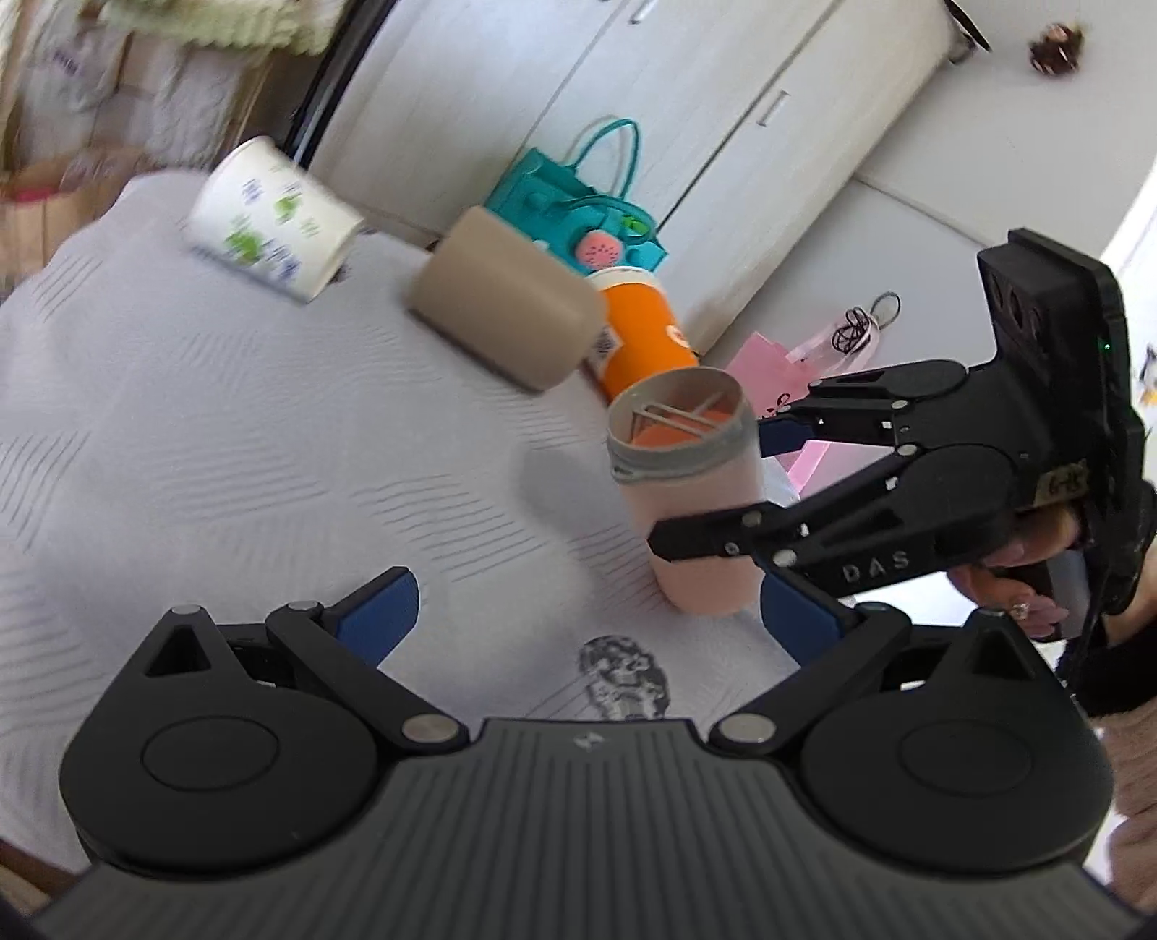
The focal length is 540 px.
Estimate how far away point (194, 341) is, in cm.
18.4
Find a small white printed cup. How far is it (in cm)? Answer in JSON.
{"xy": [259, 213], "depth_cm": 20.5}
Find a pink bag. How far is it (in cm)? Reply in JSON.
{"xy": [773, 377], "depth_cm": 107.3}
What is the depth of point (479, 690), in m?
0.162
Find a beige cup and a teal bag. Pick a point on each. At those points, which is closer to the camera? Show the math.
Beige cup: at (488, 288), depth ≈ 28.0 cm
Teal bag: at (544, 197), depth ≈ 75.6 cm
Depths: 28.0 < 75.6
Closer to the camera: beige cup
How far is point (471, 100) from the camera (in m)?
0.772
